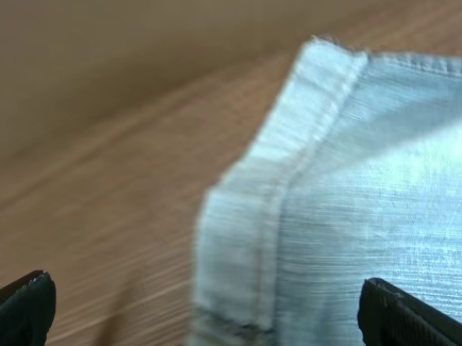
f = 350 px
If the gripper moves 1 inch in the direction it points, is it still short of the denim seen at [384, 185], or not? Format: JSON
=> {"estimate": true}
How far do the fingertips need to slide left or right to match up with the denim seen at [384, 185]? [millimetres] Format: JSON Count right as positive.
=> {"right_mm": 88}
